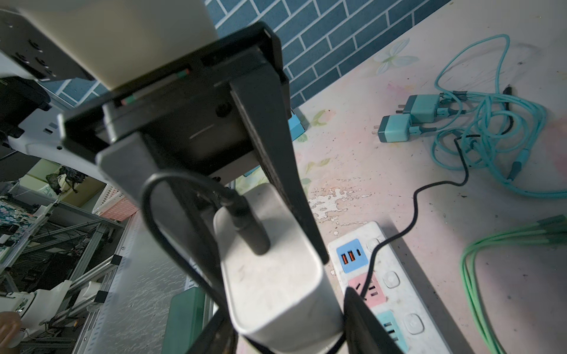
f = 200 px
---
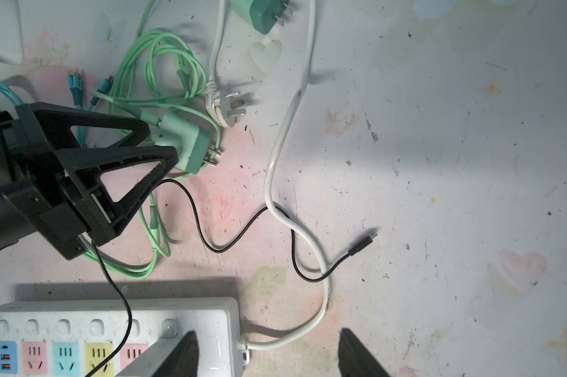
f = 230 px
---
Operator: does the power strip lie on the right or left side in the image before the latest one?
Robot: right
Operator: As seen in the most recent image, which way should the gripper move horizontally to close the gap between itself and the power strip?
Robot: left
